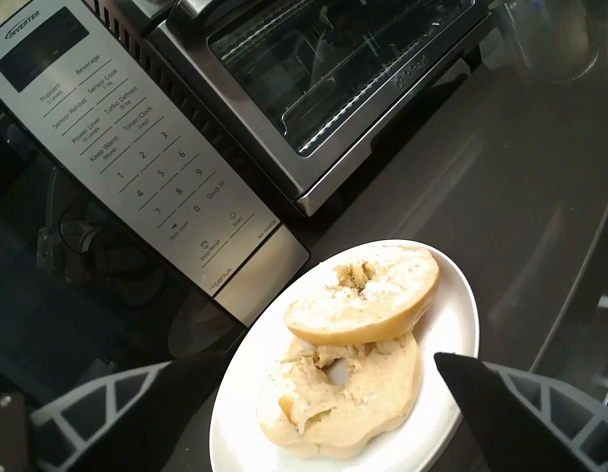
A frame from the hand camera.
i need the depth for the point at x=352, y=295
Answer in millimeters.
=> 184 mm
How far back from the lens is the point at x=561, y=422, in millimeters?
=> 57 mm
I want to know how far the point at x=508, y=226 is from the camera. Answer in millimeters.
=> 191 mm
